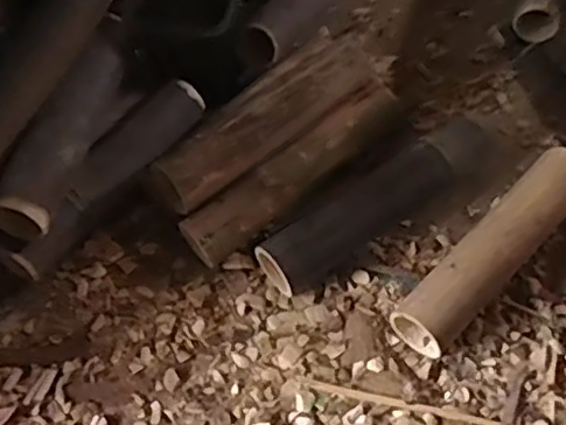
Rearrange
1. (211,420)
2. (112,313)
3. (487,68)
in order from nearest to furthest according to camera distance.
(211,420), (112,313), (487,68)

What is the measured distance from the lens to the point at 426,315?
597 mm

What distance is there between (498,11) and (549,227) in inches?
13.69

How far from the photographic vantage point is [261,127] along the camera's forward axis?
698mm

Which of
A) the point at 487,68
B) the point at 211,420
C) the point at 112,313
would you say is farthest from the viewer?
the point at 487,68

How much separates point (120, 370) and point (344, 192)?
0.269 metres

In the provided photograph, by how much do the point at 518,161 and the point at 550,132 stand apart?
0.163 ft

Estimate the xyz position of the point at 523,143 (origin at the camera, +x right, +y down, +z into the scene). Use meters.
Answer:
(0.269, -0.078, 0.783)

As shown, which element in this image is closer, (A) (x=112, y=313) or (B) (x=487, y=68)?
(A) (x=112, y=313)

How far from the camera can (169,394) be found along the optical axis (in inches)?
24.88

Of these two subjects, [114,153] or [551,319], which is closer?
[551,319]

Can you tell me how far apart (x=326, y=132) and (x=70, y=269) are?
0.292 meters

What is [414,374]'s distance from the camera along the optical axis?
0.632m

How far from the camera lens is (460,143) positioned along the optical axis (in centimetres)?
71.9

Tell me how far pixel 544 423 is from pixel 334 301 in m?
0.213

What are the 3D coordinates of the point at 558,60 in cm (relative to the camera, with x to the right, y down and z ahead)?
(32.3, -17.9, 82.1)

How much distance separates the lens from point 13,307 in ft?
2.241

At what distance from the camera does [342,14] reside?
3.030ft

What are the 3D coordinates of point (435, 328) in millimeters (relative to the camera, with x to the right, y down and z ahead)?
(129, 98, 595)

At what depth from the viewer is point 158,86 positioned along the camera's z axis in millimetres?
748

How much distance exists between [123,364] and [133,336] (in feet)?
0.095

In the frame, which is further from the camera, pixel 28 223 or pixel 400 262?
pixel 400 262

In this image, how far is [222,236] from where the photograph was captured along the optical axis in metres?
0.671
